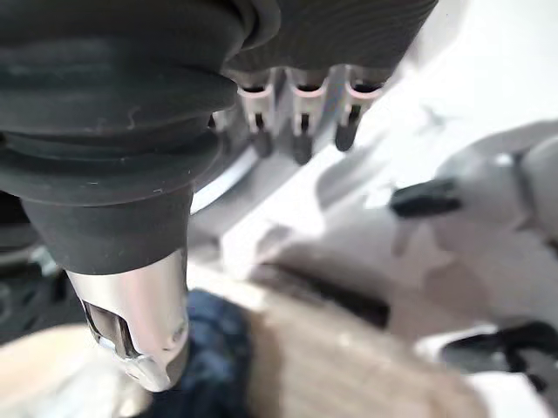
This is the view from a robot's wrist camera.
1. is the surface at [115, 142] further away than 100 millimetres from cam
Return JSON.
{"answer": false}
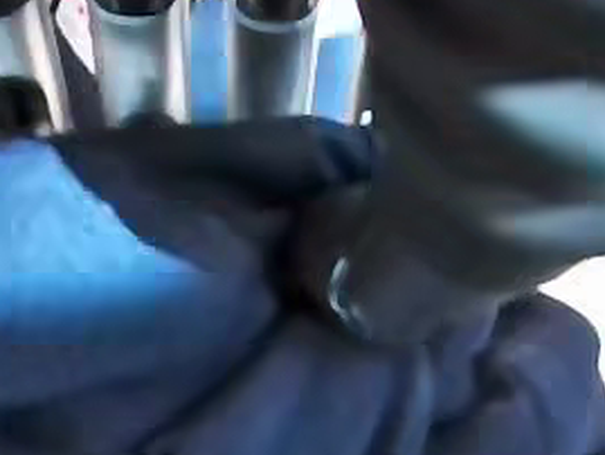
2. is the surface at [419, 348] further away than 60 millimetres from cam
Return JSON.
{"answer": true}
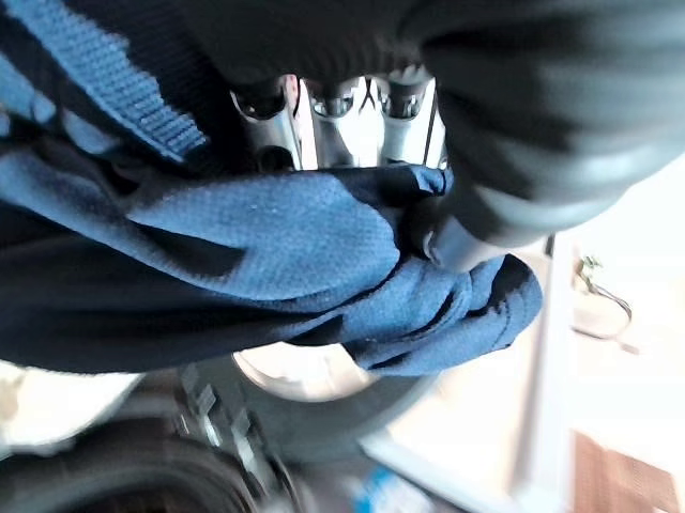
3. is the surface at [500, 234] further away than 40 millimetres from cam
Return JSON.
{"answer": true}
